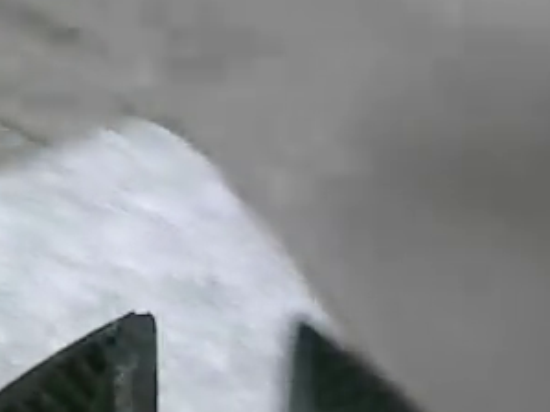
What's the distance from my viewpoint to the spot at [256, 271], in centimeters? Return JSON.
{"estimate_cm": 20.2}
What's the distance from my viewpoint to the spot at [22, 67], in centimeters? Return JSON.
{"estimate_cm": 17.4}
What's the distance from my viewpoint to the spot at [72, 113], in centimeters? Return JSON.
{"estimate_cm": 17.9}
What's the distance from my viewpoint to the spot at [493, 92], in centimeters? Return JSON.
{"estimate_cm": 16.5}
